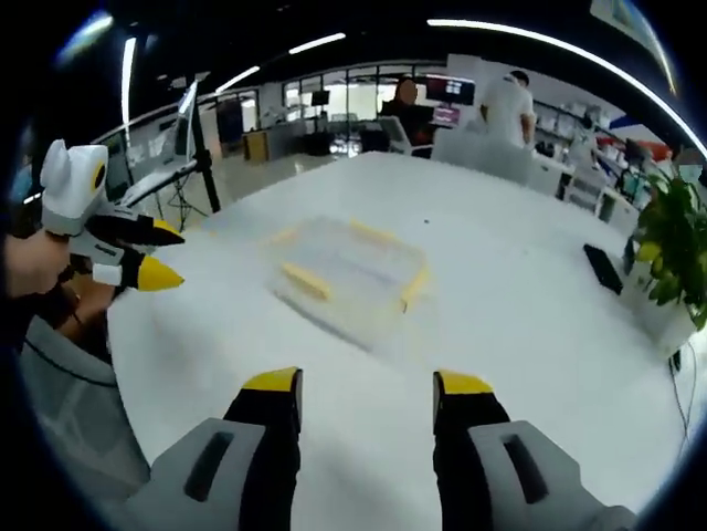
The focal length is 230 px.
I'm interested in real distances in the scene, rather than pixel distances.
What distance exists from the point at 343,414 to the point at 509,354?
18.9 cm

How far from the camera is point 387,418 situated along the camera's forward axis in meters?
0.175

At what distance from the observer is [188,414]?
0.154 m

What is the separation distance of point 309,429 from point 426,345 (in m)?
0.145

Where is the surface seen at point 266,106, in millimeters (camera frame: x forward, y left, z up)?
(4431, 2417, 4037)

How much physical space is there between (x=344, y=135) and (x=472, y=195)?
490.3 centimetres

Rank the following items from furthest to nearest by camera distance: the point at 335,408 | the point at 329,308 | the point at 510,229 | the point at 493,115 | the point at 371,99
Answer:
1. the point at 371,99
2. the point at 493,115
3. the point at 510,229
4. the point at 329,308
5. the point at 335,408

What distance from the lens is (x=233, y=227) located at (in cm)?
45.1

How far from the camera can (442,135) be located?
0.879m

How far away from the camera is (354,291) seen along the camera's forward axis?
29.9 centimetres

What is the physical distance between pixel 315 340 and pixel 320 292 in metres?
0.064

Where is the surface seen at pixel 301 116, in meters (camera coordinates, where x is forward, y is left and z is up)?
(4.448, 1.455, 3.520)

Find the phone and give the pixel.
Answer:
[605, 268]

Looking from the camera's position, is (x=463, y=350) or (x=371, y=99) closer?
(x=463, y=350)

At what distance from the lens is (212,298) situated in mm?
287

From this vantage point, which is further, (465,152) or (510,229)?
(465,152)

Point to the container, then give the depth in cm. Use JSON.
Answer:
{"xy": [348, 272], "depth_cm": 32.7}

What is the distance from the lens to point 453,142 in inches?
34.07

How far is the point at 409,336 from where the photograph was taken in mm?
244
